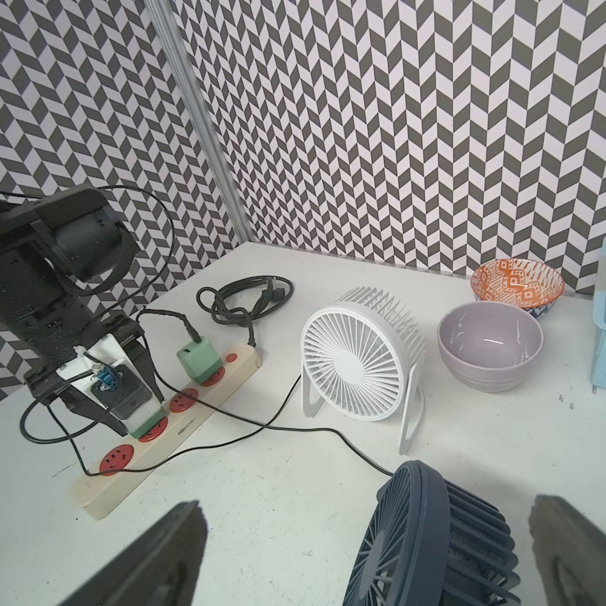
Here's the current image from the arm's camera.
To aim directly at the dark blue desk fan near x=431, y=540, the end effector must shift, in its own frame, down.
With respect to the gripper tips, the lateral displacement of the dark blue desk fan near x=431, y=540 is 0.042m right.
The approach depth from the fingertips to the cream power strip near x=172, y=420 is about 0.254m.
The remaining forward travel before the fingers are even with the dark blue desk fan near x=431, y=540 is 0.042m.
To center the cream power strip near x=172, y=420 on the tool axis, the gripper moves 0.214m left and 0.205m down.
